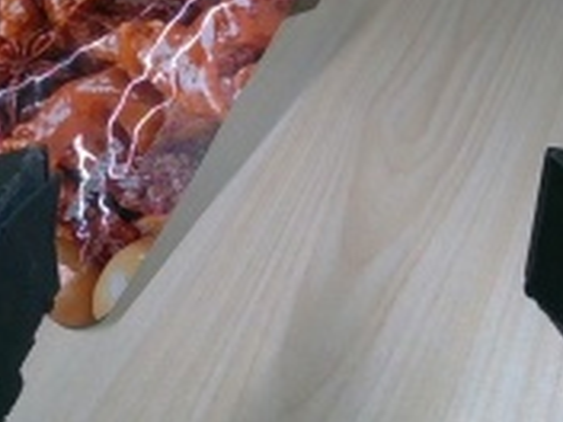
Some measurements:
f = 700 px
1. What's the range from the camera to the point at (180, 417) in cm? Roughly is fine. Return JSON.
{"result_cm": 16}
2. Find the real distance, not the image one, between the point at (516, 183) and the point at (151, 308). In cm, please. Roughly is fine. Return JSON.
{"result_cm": 12}
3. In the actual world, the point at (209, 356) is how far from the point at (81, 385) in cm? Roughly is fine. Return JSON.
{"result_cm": 3}
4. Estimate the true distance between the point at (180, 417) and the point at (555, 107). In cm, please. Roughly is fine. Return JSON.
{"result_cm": 16}
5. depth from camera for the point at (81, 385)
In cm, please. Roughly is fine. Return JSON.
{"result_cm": 16}
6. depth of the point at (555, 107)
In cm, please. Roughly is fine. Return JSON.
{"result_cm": 24}
